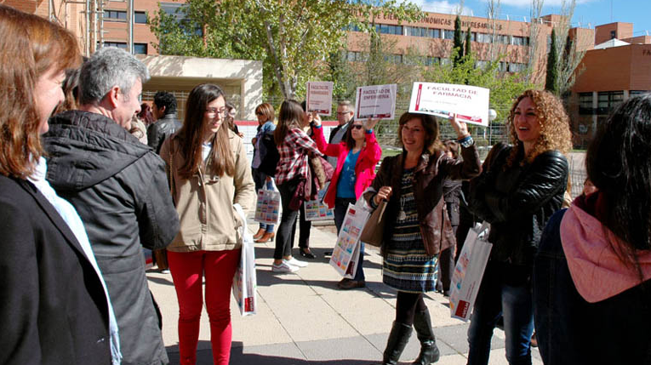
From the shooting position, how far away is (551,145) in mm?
3072

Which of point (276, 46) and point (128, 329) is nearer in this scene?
point (128, 329)

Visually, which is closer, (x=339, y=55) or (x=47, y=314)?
(x=47, y=314)

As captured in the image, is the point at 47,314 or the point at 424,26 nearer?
the point at 47,314

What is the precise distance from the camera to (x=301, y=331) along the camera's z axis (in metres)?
4.64

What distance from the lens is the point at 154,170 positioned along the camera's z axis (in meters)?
2.35

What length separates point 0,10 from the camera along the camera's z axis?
4.36 feet

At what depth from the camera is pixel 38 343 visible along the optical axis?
49.6 inches

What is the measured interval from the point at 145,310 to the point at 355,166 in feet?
13.5

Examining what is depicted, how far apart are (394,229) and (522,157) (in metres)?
0.96

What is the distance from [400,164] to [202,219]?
1.40 meters

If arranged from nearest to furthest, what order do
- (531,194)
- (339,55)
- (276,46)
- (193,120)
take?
(531,194)
(193,120)
(276,46)
(339,55)

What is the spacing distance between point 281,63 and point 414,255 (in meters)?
21.4

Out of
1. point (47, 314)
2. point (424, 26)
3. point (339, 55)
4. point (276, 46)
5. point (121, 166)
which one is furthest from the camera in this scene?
point (424, 26)

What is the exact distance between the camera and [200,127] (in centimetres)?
344

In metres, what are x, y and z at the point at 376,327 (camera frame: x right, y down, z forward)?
(0.45, 1.27, 4.75)

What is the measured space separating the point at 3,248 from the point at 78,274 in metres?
0.25

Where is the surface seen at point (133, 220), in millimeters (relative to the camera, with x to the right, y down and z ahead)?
(-816, 163, 2301)

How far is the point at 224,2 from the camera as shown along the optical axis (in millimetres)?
21498

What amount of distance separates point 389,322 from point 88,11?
54.0 ft

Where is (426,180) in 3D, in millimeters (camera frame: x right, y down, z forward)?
(675, -11, 3593)

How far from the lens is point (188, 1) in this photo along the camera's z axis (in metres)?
26.0

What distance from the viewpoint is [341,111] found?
7.13 metres
